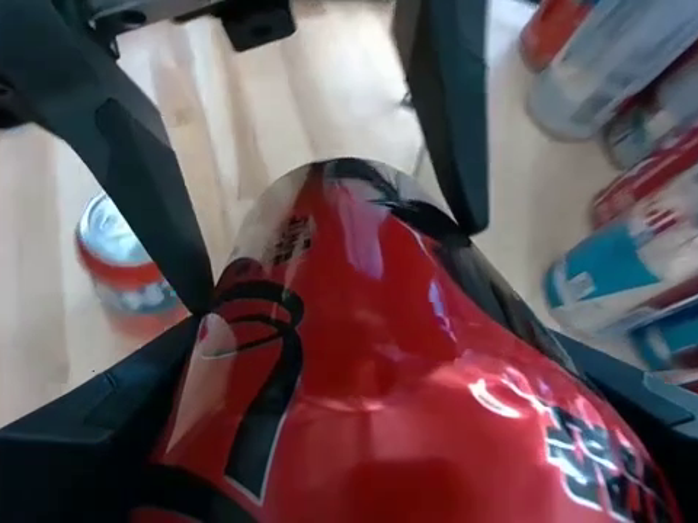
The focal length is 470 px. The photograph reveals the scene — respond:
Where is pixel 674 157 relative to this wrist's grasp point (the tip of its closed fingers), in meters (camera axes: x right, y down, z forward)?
(0.160, -0.070, 0.136)

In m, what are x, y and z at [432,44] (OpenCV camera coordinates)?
(0.018, -0.046, 0.100)

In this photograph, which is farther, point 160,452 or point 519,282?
point 519,282

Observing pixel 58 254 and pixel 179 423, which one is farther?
pixel 58 254

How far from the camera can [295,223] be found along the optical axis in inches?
3.52

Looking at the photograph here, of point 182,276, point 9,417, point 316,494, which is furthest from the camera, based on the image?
point 9,417

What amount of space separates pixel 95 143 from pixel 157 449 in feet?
0.221

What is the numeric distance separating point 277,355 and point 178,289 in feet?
0.183

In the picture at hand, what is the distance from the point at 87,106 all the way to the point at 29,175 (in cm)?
34.5

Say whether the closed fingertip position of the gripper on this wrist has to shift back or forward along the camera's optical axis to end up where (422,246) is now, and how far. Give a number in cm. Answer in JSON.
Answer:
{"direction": "back", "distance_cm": 3.0}

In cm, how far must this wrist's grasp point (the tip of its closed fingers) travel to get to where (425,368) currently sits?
5.2

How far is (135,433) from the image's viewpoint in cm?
6.4

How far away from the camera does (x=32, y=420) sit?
0.192 ft

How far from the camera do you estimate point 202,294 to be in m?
0.112

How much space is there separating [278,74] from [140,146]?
17.23 inches

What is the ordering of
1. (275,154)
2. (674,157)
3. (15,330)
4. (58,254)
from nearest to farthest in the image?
(674,157) → (15,330) → (58,254) → (275,154)

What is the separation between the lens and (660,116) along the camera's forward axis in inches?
11.99

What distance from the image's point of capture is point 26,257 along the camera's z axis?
0.340 meters

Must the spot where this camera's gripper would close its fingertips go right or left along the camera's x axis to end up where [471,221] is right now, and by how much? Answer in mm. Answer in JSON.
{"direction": "right", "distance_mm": 22}

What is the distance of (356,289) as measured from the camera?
2.74 inches

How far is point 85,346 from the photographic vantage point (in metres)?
0.324

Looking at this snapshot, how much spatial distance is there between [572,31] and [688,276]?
0.639ft

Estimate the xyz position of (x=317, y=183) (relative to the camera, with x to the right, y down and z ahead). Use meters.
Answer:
(-0.007, -0.016, 0.100)

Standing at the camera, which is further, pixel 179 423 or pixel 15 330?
pixel 15 330

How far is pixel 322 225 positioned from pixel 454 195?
36mm

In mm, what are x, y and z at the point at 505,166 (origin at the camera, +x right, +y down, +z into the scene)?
(102, -63, 315)

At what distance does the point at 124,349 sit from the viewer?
0.331 m
